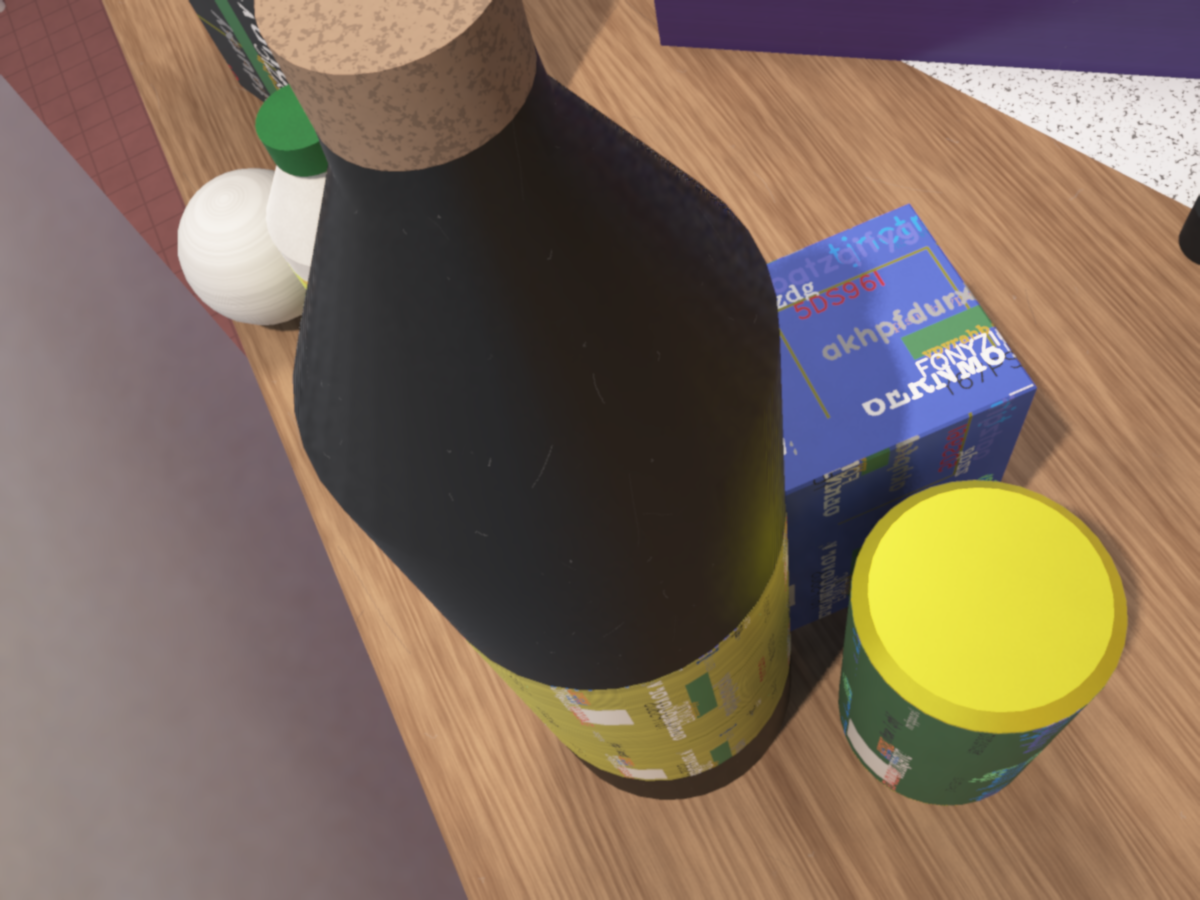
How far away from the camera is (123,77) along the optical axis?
1711 mm

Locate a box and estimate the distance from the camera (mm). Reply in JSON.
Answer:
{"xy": [881, 393], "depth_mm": 299}

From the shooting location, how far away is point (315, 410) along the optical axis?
0.182 meters

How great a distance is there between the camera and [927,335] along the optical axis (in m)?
0.305

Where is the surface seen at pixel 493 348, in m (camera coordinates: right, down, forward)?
(-0.015, -0.014, 0.153)

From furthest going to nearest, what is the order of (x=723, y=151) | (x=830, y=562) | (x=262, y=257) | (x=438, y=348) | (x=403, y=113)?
(x=723, y=151) → (x=262, y=257) → (x=830, y=562) → (x=438, y=348) → (x=403, y=113)

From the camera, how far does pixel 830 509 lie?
312mm

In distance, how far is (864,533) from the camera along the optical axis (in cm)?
34.0

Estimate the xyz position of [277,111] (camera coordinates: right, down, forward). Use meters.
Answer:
(-0.106, -0.111, 0.362)

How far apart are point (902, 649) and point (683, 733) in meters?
0.063

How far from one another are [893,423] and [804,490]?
0.030 m

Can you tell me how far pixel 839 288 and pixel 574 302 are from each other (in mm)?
181

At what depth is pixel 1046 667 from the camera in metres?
0.263

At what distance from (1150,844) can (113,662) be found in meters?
0.441

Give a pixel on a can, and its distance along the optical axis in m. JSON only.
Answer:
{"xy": [974, 638], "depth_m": 0.269}

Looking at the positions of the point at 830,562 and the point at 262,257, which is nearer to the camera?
the point at 830,562

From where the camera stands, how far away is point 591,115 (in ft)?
0.516

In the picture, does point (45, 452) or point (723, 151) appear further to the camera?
point (45, 452)

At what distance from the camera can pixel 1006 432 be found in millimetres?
313
